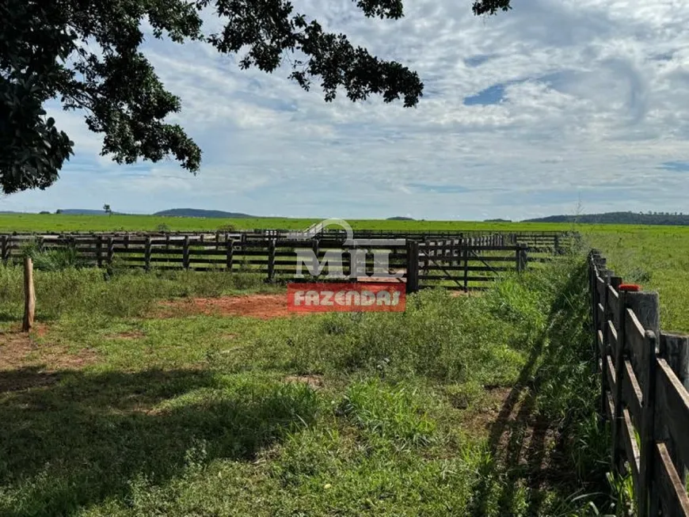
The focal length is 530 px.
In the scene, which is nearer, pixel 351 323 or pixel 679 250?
pixel 351 323

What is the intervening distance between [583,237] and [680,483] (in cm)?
1924

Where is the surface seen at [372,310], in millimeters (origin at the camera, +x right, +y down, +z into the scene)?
(605, 1125, 11500)

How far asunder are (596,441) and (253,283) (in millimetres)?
12836

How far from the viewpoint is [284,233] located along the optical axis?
37781 millimetres

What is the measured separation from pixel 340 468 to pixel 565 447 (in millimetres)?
2017

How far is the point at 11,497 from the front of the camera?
399 cm

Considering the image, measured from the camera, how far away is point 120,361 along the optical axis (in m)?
8.00

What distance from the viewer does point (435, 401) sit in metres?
5.91

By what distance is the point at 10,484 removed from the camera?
421cm

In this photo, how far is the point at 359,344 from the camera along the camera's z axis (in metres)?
8.10

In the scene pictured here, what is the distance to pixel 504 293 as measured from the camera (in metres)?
11.6

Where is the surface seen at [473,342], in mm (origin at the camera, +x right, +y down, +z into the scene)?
(2002, 1298, 8266)

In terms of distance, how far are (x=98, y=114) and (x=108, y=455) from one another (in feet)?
19.8

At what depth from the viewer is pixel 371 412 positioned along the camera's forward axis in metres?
5.34

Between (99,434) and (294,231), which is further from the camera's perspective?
(294,231)

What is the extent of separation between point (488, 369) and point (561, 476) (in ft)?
9.45

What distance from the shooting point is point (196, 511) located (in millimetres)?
3785

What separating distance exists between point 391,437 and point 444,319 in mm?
5059

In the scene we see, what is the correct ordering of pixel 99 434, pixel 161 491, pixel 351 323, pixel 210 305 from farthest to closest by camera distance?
pixel 210 305 → pixel 351 323 → pixel 99 434 → pixel 161 491

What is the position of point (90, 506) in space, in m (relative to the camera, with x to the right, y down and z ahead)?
(-1.83, 1.79, 3.86)

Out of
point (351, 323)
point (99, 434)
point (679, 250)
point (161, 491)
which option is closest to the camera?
point (161, 491)

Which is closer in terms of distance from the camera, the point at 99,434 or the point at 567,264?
the point at 99,434
